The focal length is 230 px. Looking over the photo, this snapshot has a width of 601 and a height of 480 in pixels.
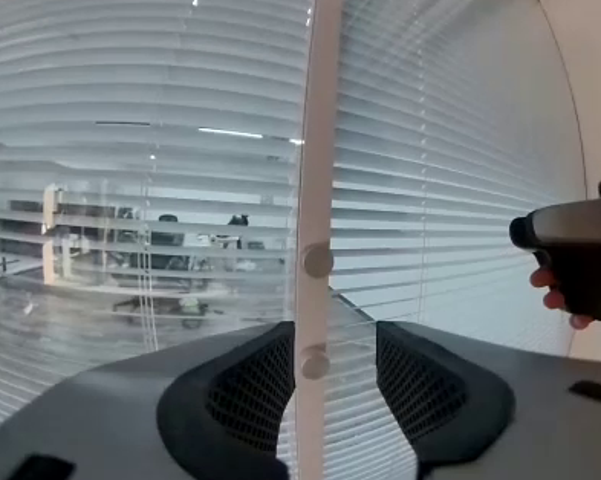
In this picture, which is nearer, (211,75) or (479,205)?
(211,75)

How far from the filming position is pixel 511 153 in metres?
0.346

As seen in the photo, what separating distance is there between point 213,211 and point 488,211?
0.438 m

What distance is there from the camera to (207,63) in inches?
7.85

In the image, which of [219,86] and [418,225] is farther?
[418,225]

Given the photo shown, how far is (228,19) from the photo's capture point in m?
0.196

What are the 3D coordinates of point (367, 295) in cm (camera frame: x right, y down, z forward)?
(8.3, 7.2, 28.2)

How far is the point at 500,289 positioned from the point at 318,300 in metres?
0.399

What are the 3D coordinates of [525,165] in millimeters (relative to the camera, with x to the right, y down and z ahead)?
(510, -158, 363)

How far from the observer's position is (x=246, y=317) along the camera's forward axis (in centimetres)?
23.4

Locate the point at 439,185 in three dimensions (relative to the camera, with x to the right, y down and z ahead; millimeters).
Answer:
(208, -79, 301)

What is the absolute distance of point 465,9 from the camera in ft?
0.957

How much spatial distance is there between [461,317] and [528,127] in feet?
1.642

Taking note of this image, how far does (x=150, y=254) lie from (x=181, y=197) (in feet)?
0.200

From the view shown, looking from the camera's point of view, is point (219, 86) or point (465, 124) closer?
point (219, 86)

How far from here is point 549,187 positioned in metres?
0.402

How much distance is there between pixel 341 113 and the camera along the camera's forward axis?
0.251 meters

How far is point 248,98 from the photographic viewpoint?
0.699 ft

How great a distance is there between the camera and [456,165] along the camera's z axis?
0.307 m

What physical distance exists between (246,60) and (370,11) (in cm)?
23.1

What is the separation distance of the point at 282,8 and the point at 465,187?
381 millimetres
